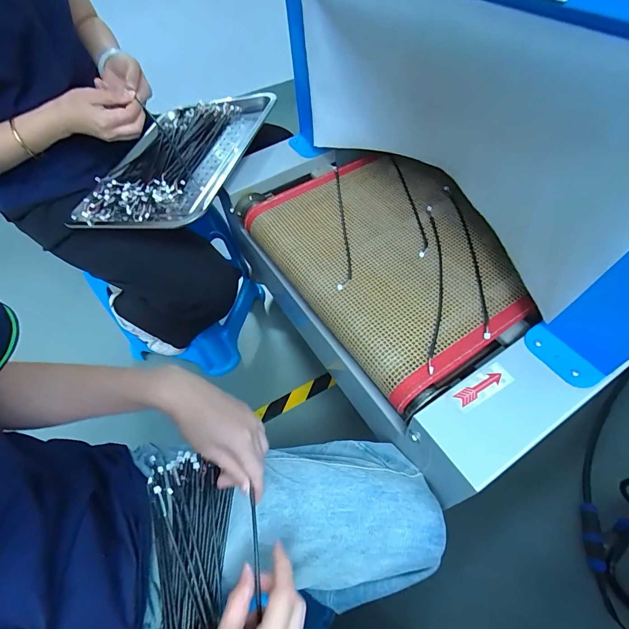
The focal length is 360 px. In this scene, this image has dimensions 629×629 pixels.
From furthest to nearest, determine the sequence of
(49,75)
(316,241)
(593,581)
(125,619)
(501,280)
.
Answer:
(593,581) → (49,75) → (316,241) → (501,280) → (125,619)

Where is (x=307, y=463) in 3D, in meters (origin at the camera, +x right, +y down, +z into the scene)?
(-0.008, 0.177, 0.422)

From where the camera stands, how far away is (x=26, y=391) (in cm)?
33.4

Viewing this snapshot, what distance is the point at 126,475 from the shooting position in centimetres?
38.4

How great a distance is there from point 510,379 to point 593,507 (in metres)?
0.760

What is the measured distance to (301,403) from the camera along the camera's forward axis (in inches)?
39.96

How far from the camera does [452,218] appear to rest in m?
0.536

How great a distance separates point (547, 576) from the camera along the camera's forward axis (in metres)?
0.817

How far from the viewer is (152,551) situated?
35.2 centimetres

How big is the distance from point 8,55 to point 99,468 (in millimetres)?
642

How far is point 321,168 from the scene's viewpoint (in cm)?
65.8

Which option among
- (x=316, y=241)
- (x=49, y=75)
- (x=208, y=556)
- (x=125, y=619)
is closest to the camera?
(x=125, y=619)

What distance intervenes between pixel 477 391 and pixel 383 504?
153 mm

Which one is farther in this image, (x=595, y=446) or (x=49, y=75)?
(x=595, y=446)

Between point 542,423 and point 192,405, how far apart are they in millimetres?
334

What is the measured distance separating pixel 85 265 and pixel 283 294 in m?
0.412

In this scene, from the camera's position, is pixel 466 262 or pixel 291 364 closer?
pixel 466 262

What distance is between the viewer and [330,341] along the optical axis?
493 millimetres

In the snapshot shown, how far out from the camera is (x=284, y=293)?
1.977ft

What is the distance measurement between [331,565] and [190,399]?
22.7cm

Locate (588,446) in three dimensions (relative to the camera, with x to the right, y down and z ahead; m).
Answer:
(0.687, 0.332, 0.892)

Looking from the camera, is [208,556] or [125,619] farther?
[208,556]

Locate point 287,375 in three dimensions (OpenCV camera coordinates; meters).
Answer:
(-0.088, 0.199, 1.158)
